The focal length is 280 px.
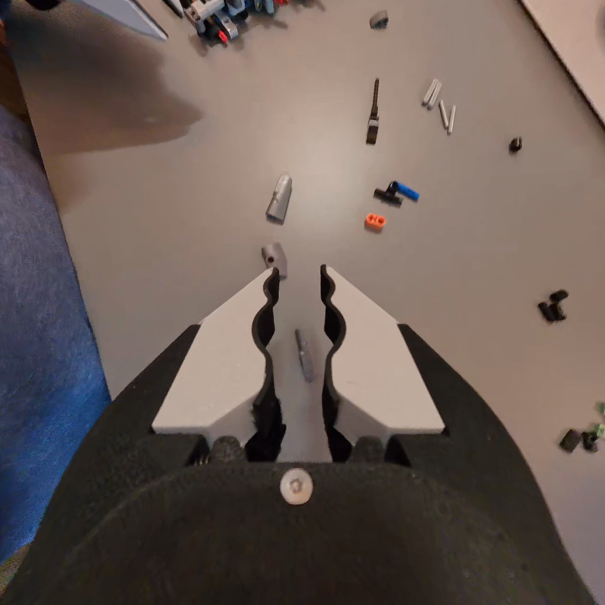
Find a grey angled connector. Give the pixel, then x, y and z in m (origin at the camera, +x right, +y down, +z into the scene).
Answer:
(275,257), at (-0.021, -0.035, 0.215)

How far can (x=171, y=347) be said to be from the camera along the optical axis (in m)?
0.084

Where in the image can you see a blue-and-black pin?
[407, 191]

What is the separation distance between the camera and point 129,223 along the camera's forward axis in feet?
0.735

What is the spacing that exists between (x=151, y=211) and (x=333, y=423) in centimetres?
22.7

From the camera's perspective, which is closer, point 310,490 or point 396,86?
point 310,490

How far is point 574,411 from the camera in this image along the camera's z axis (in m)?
0.208

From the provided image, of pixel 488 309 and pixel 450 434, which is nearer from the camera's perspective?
pixel 450 434

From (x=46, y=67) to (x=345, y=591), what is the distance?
0.395 metres

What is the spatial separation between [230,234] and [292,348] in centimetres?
10.5

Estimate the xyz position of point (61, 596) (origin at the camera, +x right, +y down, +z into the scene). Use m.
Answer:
(-0.033, 0.040, 0.038)

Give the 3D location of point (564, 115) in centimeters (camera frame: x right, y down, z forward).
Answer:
(22.2, -15.9, 23.2)

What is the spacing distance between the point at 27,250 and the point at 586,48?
0.475 metres

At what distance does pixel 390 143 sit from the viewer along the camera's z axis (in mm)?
231

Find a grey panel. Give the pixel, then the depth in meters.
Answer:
(280, 198), 0.218 meters

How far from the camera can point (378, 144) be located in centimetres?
23.1

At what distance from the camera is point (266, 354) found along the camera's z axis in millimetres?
82

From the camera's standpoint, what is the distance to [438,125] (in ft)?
0.761

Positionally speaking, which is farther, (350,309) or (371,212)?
(371,212)

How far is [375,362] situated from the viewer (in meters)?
0.080
